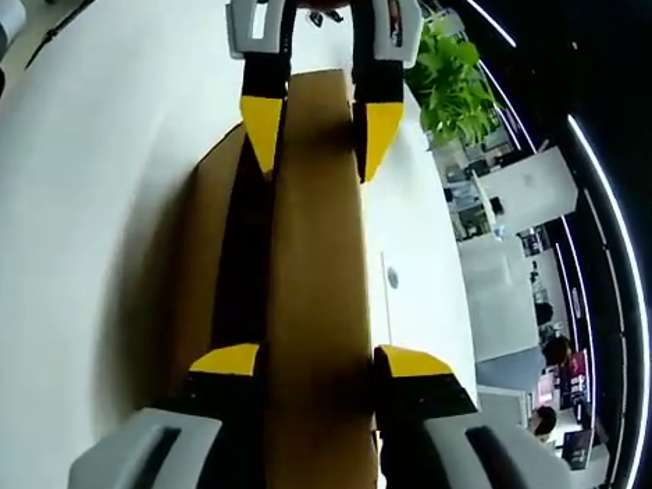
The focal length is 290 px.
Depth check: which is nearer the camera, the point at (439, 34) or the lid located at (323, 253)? the lid located at (323, 253)
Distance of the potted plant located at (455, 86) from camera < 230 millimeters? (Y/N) N
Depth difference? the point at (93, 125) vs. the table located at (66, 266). about 33 millimeters
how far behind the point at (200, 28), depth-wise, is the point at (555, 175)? about 3721 millimeters
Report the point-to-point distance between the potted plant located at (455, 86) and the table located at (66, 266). about 748 millimeters
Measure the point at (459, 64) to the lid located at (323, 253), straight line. about 668 millimeters
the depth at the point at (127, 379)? about 167 millimeters
